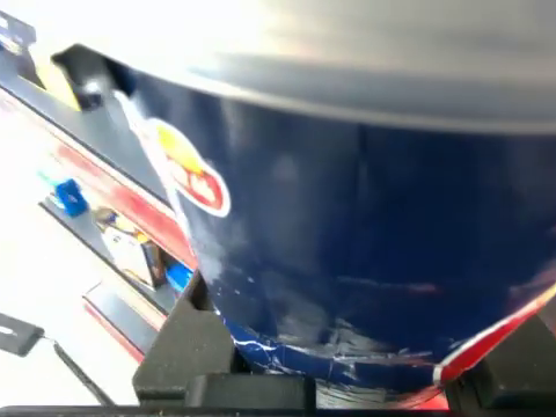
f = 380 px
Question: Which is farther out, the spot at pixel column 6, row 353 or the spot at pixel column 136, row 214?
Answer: the spot at pixel column 6, row 353

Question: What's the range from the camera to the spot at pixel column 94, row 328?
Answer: approximately 125.5 cm

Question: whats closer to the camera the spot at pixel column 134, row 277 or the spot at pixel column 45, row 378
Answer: the spot at pixel column 134, row 277

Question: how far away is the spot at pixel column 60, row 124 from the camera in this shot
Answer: approximately 49.6 cm

